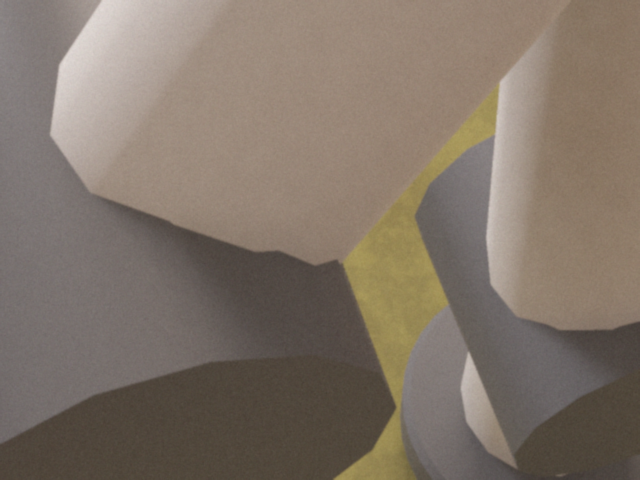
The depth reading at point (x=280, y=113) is 25.2 cm.
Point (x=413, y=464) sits 62.9 cm from the camera.
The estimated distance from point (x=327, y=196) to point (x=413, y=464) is 38.5 cm.
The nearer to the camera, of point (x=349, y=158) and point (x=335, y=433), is point (x=349, y=158).
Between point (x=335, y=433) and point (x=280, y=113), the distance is 8.9 cm.
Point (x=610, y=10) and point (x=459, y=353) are 34.2 cm apart.
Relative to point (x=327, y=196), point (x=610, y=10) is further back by 4.8 cm.
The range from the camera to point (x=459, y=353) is 63.6 cm.
